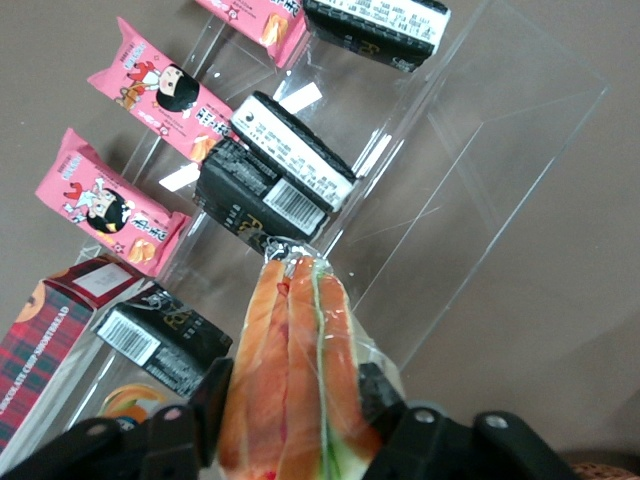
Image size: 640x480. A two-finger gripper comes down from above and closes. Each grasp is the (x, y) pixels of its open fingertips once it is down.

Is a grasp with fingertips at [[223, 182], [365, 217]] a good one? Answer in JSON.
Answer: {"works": false, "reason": "finger_hits_object"}

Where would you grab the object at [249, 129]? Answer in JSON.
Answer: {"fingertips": [[229, 240], [346, 153]]}

